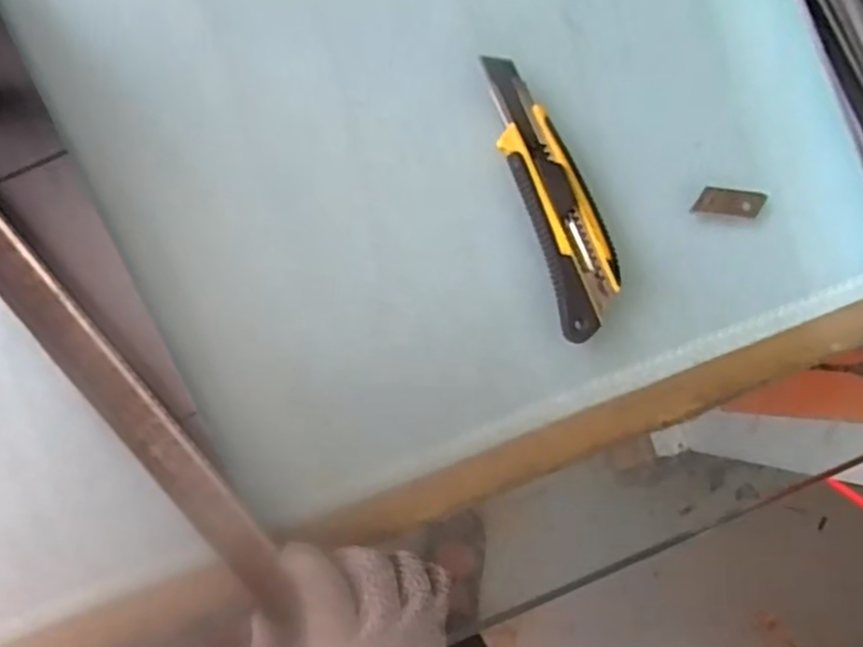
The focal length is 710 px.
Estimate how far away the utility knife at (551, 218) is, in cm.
41.3
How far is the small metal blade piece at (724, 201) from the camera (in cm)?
43.8
